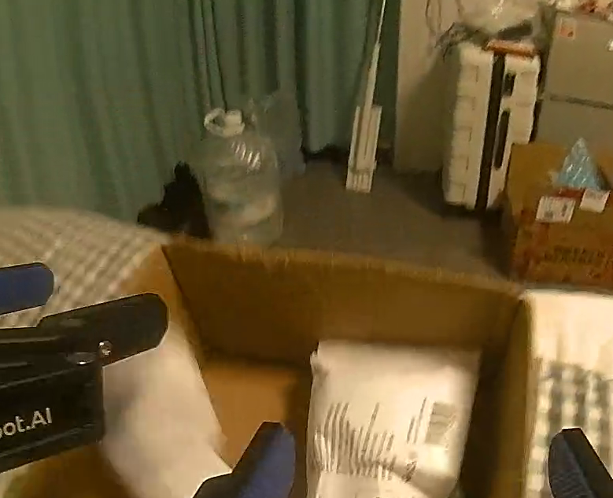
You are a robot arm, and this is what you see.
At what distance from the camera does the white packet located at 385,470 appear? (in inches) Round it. ~9 in.
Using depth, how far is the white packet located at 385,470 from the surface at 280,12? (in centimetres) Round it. ~200 cm.
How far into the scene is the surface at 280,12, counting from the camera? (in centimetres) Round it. ~188 cm.
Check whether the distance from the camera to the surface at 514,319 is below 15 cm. No.
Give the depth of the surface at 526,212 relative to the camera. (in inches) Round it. ~50 in.
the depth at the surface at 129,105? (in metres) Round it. ~1.67 m.
